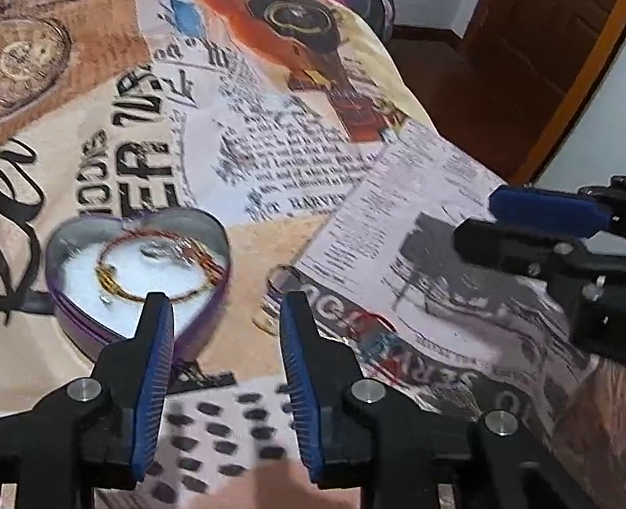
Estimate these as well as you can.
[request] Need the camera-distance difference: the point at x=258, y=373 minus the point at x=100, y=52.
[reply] Around -198 millimeters.
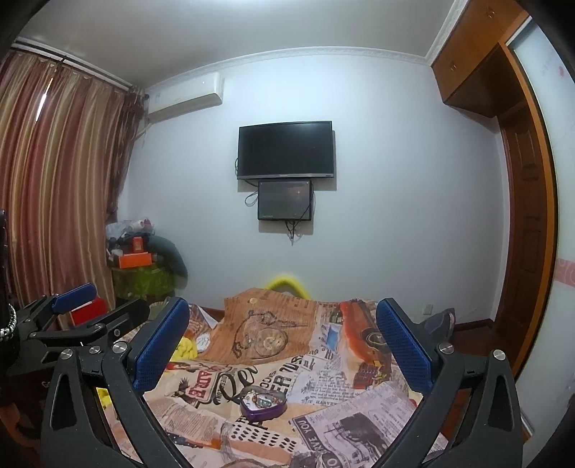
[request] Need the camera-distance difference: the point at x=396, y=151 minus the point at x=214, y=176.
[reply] Around -308 millimeters.
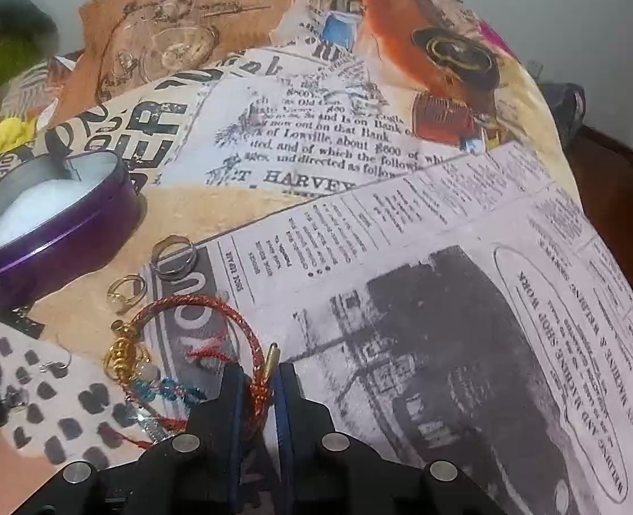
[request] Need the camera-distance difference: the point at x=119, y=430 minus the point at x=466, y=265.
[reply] Around -52 millimeters.
